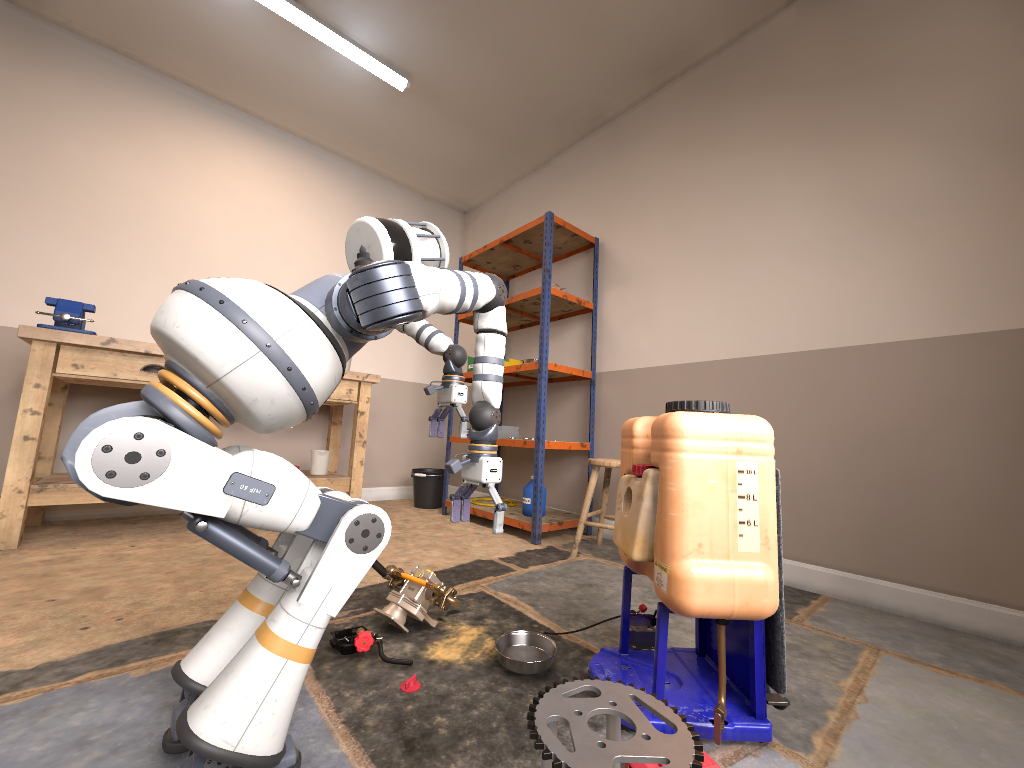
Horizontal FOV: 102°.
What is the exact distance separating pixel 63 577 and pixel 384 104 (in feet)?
9.26

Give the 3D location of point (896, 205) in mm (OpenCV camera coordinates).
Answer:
(1444, -670, 1557)

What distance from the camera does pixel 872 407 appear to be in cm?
153.9

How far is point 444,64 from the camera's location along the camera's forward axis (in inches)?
92.21

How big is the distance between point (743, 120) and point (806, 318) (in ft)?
3.50

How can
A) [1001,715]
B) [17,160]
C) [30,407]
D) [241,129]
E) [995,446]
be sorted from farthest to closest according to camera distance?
[241,129] → [17,160] → [30,407] → [995,446] → [1001,715]

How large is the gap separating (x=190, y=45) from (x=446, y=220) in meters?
1.94

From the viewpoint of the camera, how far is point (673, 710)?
45.6 centimetres

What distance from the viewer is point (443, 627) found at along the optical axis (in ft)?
3.78

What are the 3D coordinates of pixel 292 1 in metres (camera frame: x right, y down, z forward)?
(-1.072, -1.868, 2.026)

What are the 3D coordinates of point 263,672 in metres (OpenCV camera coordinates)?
(-0.361, 0.419, 0.602)

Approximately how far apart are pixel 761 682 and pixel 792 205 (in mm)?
1868

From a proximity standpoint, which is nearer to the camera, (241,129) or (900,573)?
(900,573)

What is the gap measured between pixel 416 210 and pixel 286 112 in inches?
43.76

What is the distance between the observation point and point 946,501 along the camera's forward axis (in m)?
1.37

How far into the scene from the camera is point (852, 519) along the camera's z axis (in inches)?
60.75

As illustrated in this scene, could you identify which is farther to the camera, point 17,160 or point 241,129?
point 241,129

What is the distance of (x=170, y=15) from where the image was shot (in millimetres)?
2138

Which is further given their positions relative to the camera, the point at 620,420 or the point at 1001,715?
the point at 620,420

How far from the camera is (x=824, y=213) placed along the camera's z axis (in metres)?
1.73

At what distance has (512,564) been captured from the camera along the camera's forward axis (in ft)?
5.76

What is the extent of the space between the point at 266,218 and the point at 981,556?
12.686 ft

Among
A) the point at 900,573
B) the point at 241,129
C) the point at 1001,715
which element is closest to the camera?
the point at 1001,715
